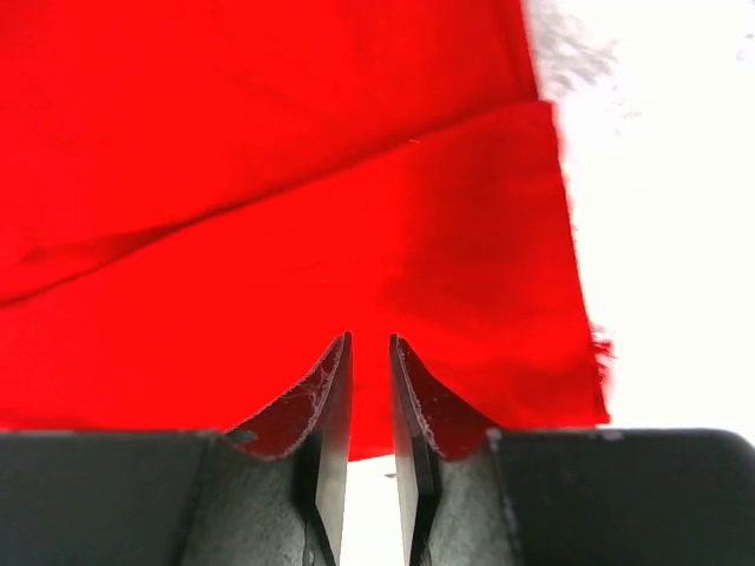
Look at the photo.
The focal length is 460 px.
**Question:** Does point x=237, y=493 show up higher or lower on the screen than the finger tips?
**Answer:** In the image, point x=237, y=493 appears lower than the finger tips.

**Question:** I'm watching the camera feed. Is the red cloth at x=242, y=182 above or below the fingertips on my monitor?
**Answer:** The red cloth at x=242, y=182 appears above the fingertips in the frame.

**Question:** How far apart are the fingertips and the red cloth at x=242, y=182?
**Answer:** The fingertips are 7.4 centimeters from the red cloth.

